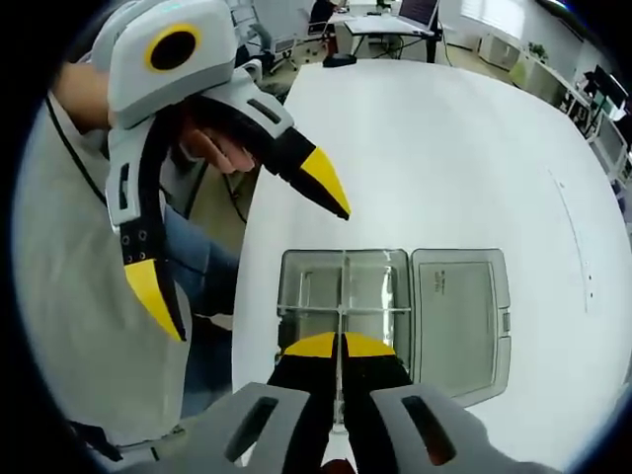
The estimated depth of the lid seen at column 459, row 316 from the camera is 17.3 cm.
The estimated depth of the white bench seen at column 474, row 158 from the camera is 26.5 cm.
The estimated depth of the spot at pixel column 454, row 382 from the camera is 14.5 cm.
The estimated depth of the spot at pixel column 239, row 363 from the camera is 20.0 cm.
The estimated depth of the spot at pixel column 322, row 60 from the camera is 219.0 cm.
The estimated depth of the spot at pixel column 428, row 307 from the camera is 17.7 cm.
